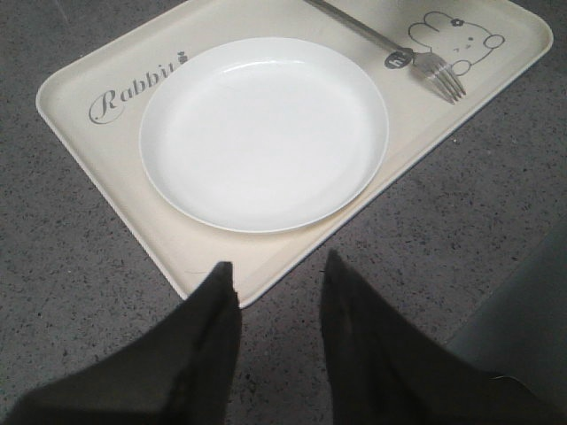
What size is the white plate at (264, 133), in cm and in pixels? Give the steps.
Actual size ≈ 18.2 cm
Edge pixels: (140, 135), (387, 135)
Size in pixels = 387 − 140 = 247 px
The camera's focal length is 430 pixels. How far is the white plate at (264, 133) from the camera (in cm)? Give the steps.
Distance from the camera = focal length × actual size ÷ size in pixels = 430 × 18.2 ÷ 247 = 31.7 cm
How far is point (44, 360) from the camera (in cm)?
26.3
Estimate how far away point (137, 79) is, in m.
0.38
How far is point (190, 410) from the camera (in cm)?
7.0
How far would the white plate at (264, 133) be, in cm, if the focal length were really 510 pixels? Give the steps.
Distance from the camera = focal length × actual size ÷ size in pixels = 510 × 18.2 ÷ 247 = 37.6 cm
